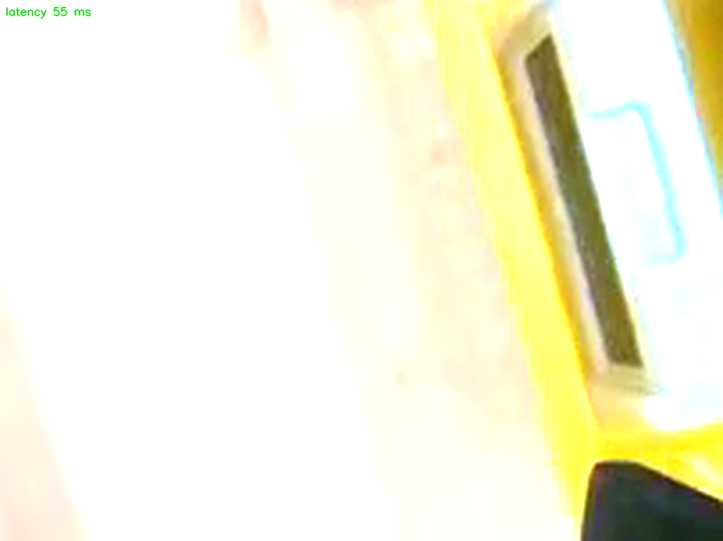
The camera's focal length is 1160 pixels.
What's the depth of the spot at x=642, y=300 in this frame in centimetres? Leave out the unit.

15.4

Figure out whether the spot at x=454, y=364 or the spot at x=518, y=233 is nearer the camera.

spot at x=518, y=233

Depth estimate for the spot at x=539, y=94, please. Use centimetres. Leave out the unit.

16.5

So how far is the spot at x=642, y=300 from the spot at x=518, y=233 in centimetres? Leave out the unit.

3.0

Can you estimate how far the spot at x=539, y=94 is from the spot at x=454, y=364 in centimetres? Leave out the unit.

4.7

